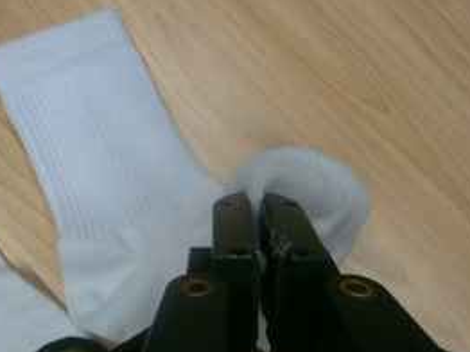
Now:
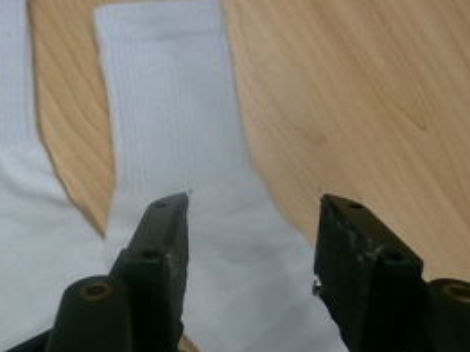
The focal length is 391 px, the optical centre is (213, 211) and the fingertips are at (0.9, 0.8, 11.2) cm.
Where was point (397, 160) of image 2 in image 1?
[365, 149]
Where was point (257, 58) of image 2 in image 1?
[192, 71]
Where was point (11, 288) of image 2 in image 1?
out of view
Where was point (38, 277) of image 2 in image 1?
out of view
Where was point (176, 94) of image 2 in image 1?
[98, 119]
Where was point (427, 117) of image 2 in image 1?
[388, 99]
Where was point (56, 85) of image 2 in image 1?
out of view
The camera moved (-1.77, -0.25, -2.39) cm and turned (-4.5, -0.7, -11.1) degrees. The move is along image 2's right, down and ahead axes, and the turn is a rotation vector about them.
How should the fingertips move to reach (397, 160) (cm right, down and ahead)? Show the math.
Same point in image 1: (365, 149)
Lens distortion: small
Without the rotation = (365, 149) rotated by (4.5, 0.7, 11.1) degrees = (385, 149)
Disparity in x = 385 - 397 = -12 px
Pixels from centre = 385 - 213 = 172 px
Depth = (focal length * move right - pixels from centre * move ahead) / disparity = (391 * (-1.77) - 172 * (-2.39)) / (-12) = (-692.07 - (-411.08)) / (-12) = -280.99 / (-12) = 23.4 cm
Right of the camera = (x - centre x) * depth / focal length = (397 - 213) * 23.4 / 391 = 11.0 cm
Down from the camera = (y - centre y) * depth / focal length = (160 - 211) * 23.4 / 391 = -3.1 cm
From the fingertips = (right, down, depth) - fingertips = (11.0, -3.1, 23.4) - (0.9, 0.8, 11.2) = (10.1, -3.9, 12.2) cm
Between the fingers? no
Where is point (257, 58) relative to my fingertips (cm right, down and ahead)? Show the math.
Same point in image 1: (192, 71)
Lens distortion: small
Without the rotation = (192, 71) rotated by (4.5, 0.7, 11.1) degrees = (227, 34)
Disparity in x = 227 - 257 = -30 px
Pixels from centre = 227 - 213 = 14 px
Depth = (focal length * move right - pixels from centre * move ahead) / disparity = (391 * (-1.77) - 14 * (-2.39)) / (-30) = (-692.07 - (-33.46)) / (-30) = -658.61 / (-30) = 22.0 cm
Right of the camera = (x - centre x) * depth / focal length = (257 - 213) * 22.0 / 391 = 2.5 cm
Down from the camera = (y - centre y) * depth / focal length = (58 - 211) * 22.0 / 391 = -8.6 cm
From the fingertips = (right, down, depth) - fingertips = (2.5, -8.6, 22.0) - (0.9, 0.8, 11.2) = (1.6, -9.4, 10.8) cm
Between the fingers? no
